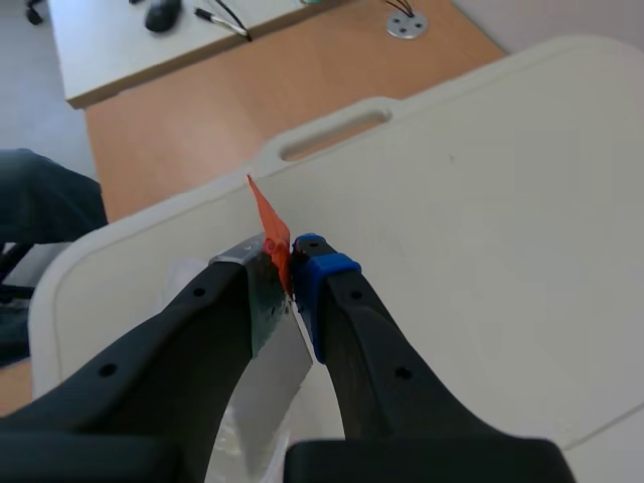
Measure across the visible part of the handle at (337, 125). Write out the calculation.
True size ≈ 13.8 cm
Edges: (251, 165), (394, 100)
Size in pixels = √((394 - 251)² + (165 - 100)²) = 157 px
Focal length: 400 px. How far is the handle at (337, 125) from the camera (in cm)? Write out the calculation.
Distance = focal length · true size / size in pixels = 400 · 13.8 / 157 = 35.2 cm
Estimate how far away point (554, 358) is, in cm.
23.1
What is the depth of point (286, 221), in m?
0.294
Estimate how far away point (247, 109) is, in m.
0.655
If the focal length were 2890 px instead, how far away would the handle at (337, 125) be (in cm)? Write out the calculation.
Distance = focal length · true size / size in pixels = 2890 · 13.8 / 157 = 254.0 cm
